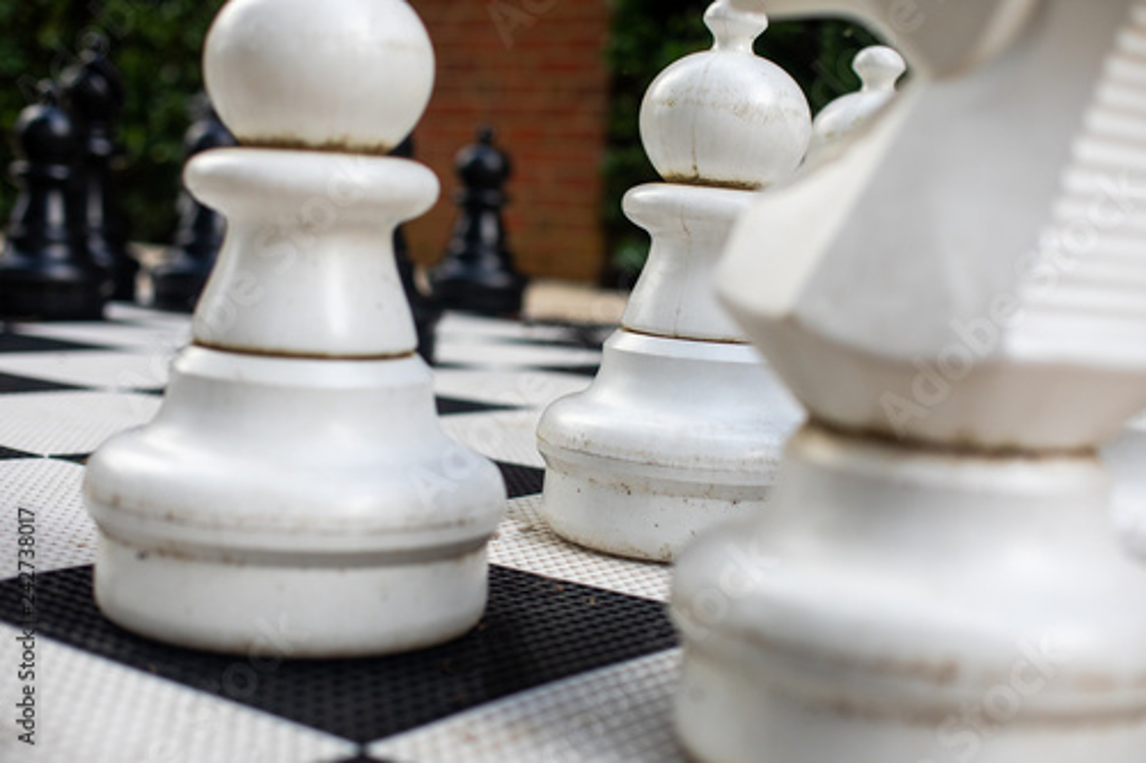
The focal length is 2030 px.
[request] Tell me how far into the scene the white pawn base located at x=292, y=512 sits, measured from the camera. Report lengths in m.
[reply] Around 1.24 m.
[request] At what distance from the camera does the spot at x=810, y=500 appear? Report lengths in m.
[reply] About 1.14 m from the camera.
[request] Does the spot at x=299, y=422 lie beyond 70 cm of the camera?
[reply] Yes
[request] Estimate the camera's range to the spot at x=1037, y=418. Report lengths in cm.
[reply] Roughly 111 cm.
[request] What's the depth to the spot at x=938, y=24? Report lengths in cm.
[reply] 112 cm, roughly.
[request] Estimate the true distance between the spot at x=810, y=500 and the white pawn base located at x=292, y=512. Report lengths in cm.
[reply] 32 cm or so.
